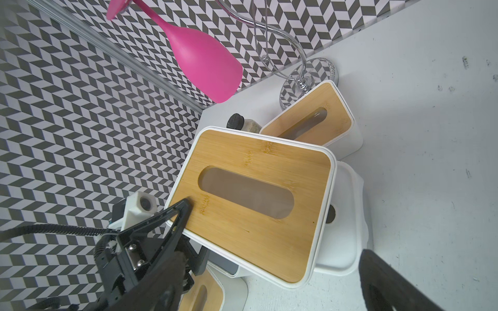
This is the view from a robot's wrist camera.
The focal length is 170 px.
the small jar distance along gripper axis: 29.5 cm.
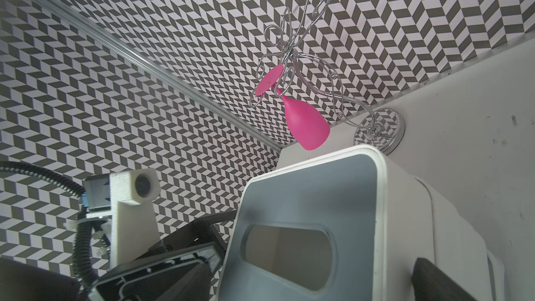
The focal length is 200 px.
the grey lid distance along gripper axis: 4.1 cm.
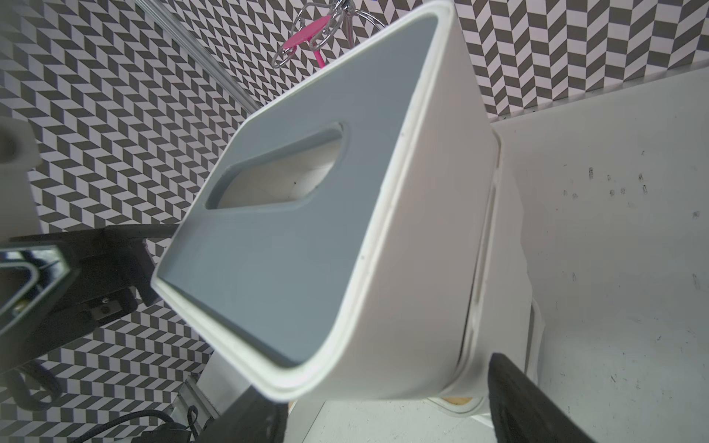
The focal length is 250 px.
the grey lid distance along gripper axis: 1.4 cm.
